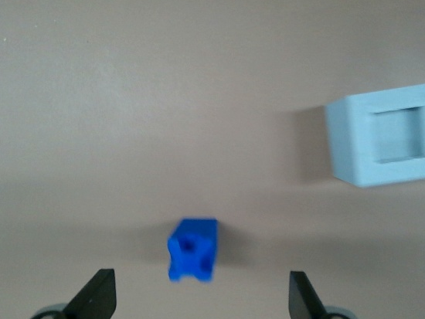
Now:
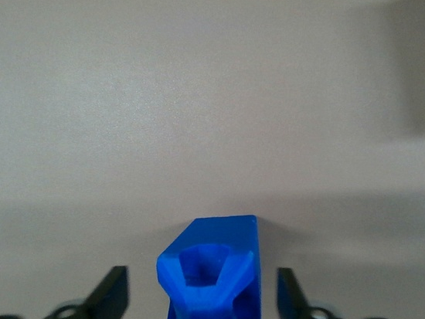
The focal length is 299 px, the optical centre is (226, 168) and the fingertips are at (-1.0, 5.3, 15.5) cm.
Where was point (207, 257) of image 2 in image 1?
[190, 239]
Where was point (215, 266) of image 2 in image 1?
[194, 244]
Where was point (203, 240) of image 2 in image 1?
[189, 232]
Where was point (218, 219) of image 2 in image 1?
[197, 221]
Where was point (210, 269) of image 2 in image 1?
[192, 246]
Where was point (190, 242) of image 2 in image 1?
[183, 233]
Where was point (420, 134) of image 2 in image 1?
[306, 183]
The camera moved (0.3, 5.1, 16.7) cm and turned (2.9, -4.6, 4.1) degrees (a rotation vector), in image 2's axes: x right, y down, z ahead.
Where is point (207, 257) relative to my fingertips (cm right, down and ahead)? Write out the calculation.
Same point in image 1: (190, 239)
Lens distortion: small
With the camera's turn undone = (190, 239) rotated by (-2.9, 4.6, -4.1) degrees = (220, 256)
Disparity in x = 220 − 207 = 13 px
Pixels from centre = 220 − 226 = -6 px
Depth = (focal length × move right − pixels from centre × move ahead) / disparity = (299 × 0.3 − (-6) × 16.7) / 13 = (89.7 − (-100.2)) / 13 = 189.9 / 13 = 14.6 cm
Right of the camera = (x − centre x) × depth / focal length = (207 − 226) × 14.6 / 299 = -0.9 cm
Down from the camera = (y − centre y) × depth / focal length = (257 − 168) × 14.6 / 299 = 4.3 cm
From the fingertips = (right, down, depth) − fingertips = (-0.9, 4.3, 14.6) − (-1.0, 5.3, 15.5) = (0.1, -1.0, -0.9) cm
Would the fingertips close on that exact spot? maybe
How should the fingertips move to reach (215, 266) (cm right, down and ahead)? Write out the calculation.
Same point in image 1: (194, 244)
Lens distortion: small
With the camera's turn undone = (194, 244) rotated by (-2.9, 4.6, -4.1) degrees = (224, 261)
Disparity in x = 224 − 215 = 9 px, too small to triangulate
Depth ≈ 14.1 cm
Right of the camera = (x − centre x) × depth / focal length = (215 − 226) × 14.1 / 299 = -0.5 cm
Down from the camera = (y − centre y) × depth / focal length = (266 − 168) × 14.1 / 299 = 4.6 cm
From the fingertips = (right, down, depth) − fingertips = (-0.5, 4.6, 14.1) − (-1.0, 5.3, 15.5) = (0.5, -0.7, -1.4) cm
Would the fingertips close on that exact spot? yes
